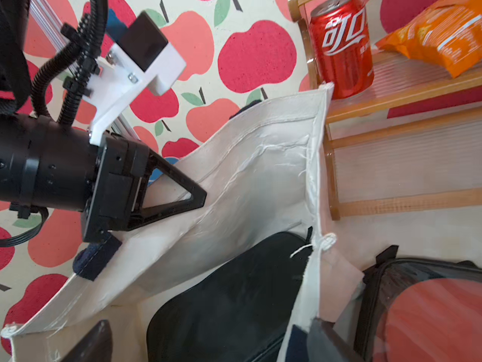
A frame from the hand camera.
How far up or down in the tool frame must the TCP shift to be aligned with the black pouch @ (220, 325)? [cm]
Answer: It's 20.8 cm down in the gripper's frame.
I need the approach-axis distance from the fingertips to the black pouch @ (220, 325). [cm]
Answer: Close to 16.5 cm.
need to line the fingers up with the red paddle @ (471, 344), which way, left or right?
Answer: From what I can see, right.
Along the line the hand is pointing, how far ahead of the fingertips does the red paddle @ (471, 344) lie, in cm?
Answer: 9.0 cm ahead.
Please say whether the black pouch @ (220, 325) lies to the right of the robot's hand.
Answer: yes
